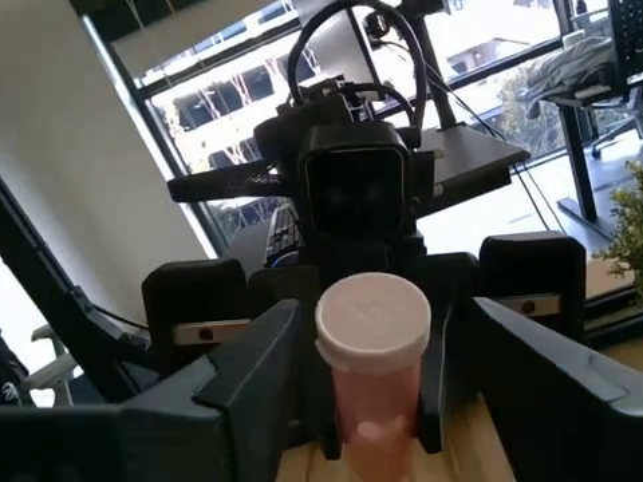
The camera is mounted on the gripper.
Input: Pixel <243, 376> and pixel <113, 269>: which one is nearer to the camera?
Output: pixel <243, 376>
Input: Need to know if pixel <580, 89> is further from the camera than pixel <192, 86>. (Y/N)
Output: N
Input: From where this photo was taken, how far away is pixel <77, 394>? (in meters)
Output: about 1.37m
Input: At what distance from the camera does pixel <204, 22> appear? (in meters)
Output: about 2.91m
